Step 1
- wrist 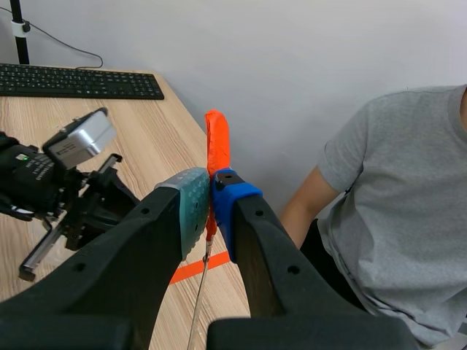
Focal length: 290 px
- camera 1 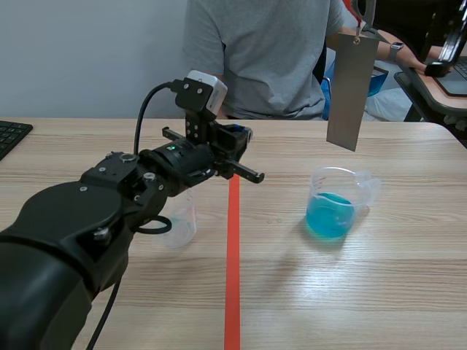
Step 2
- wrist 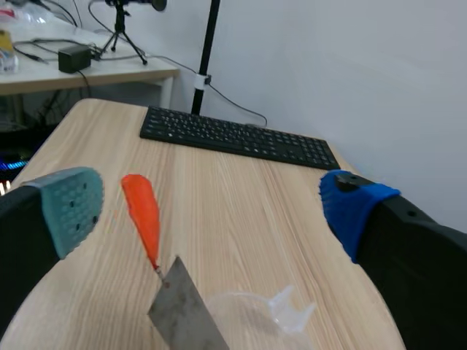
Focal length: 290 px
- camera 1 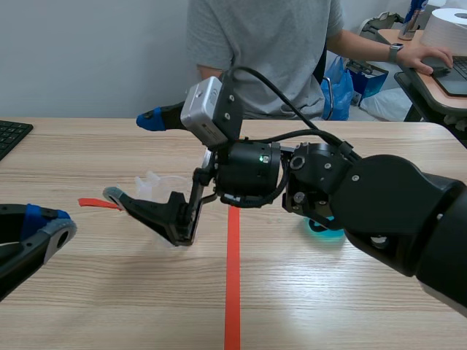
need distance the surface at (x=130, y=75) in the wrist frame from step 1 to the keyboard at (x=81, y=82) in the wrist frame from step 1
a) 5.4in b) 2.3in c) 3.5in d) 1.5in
a
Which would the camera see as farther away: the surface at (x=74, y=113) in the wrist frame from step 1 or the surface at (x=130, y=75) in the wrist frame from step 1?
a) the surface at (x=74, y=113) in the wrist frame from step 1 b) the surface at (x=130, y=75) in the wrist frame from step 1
b
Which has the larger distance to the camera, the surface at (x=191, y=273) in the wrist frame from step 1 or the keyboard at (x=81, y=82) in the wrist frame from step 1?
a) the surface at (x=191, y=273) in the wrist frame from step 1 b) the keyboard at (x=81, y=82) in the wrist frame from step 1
b
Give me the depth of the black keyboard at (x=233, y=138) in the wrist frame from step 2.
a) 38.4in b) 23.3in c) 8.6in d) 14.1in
b
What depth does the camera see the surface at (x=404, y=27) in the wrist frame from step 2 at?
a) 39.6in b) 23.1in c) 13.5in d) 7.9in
b
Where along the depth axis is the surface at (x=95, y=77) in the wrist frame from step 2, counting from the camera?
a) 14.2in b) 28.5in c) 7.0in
b
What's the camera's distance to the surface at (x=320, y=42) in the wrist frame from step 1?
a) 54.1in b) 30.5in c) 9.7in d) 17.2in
b
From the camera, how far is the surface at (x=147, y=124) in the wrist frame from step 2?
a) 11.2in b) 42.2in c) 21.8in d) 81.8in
c
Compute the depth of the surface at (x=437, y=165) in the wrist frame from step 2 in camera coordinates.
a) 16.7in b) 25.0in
b
